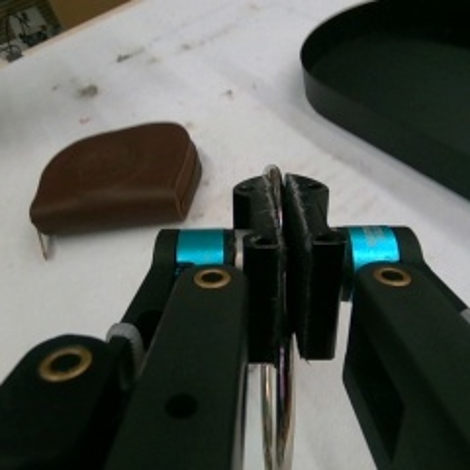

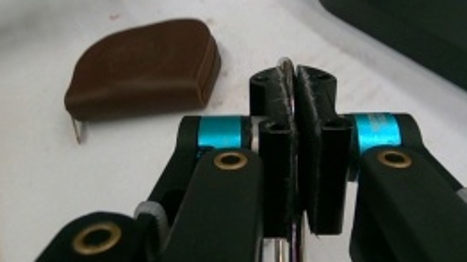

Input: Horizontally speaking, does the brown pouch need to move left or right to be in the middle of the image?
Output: right
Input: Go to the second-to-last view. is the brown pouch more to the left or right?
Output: left
